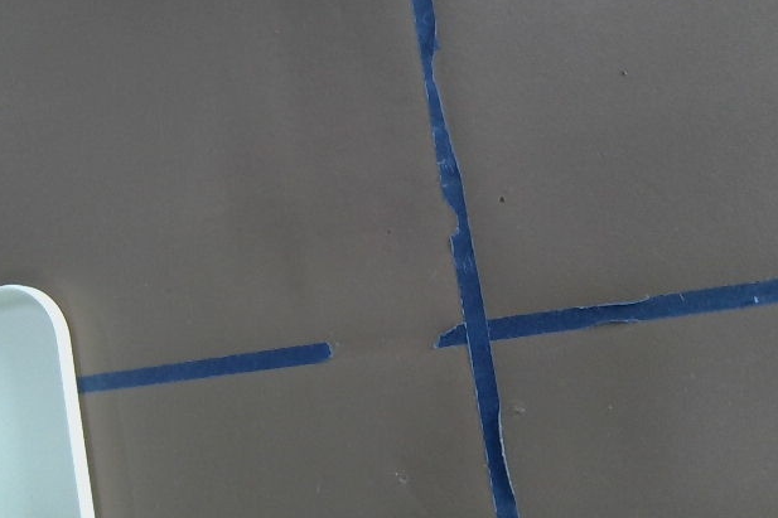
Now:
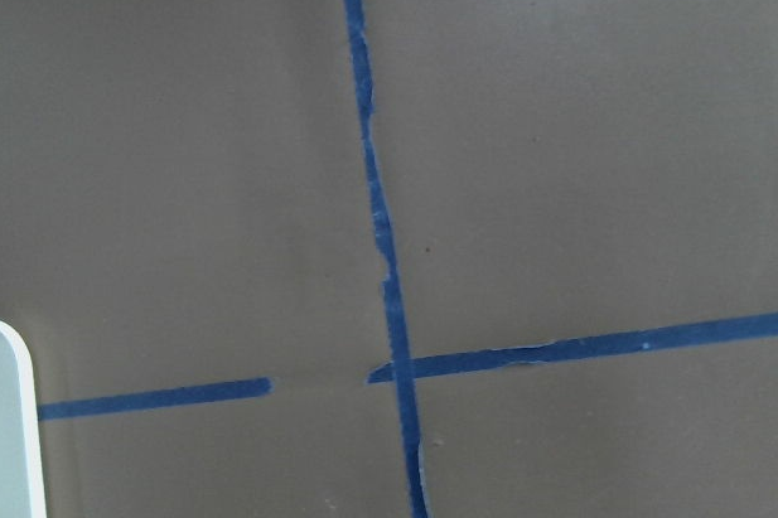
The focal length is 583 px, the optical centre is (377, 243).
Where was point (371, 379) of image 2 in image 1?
[441, 343]
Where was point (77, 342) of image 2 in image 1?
[117, 310]
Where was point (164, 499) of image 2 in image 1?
[217, 475]
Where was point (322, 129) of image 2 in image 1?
[380, 70]
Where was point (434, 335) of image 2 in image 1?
[511, 294]
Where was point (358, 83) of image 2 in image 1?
[420, 18]
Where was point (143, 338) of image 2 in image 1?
[188, 304]
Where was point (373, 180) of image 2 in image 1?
[439, 125]
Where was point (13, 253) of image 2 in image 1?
[45, 218]
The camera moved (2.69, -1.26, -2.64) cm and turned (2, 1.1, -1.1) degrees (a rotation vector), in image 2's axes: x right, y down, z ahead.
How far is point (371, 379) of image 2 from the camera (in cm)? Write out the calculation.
Same point in image 1: (441, 343)
Lens distortion: small
Without the rotation = (441, 343) rotated by (-2, -1.1, 1.1) degrees = (428, 365)
Shift in x = 428 − 371 = 57 px
Pixels from centre = 428 − 377 = 51 px
Depth = (focal length × move right − pixels from centre × move ahead) / shift = (583 × 2.69 − 51 × (-2.64)) / 57 = (1568.27 − (-134.64)) / 57 = 1702.91 / 57 = 29.9 cm
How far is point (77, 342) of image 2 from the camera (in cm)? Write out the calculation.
Same point in image 1: (117, 310)
Lens distortion: small
Without the rotation = (117, 310) rotated by (-2, -1.1, 1.1) degrees = (101, 326)
Shift in x = 101 − 77 = 24 px
Pixels from centre = 101 − 377 = -276 px
Depth = (focal length × move right − pixels from centre × move ahead) / shift = (583 × 2.69 − (-276) × (-2.64)) / 24 = (1568.27 − 728.64) / 24 = 839.63 / 24 = 35.0 cm
